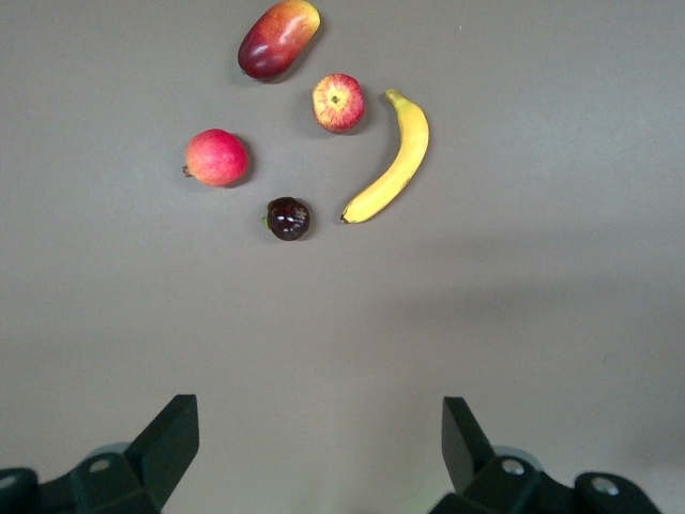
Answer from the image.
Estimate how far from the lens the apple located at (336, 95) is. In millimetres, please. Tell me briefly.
Measured from the camera, the apple located at (336, 95) is 523 mm away.
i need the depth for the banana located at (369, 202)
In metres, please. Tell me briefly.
From the viewpoint of this photo, the banana located at (369, 202) is 0.567 m away.
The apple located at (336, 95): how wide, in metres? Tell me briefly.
The breadth of the apple located at (336, 95) is about 0.065 m.
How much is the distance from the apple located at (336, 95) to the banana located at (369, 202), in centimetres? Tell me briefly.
The apple located at (336, 95) and the banana located at (369, 202) are 14.4 cm apart.
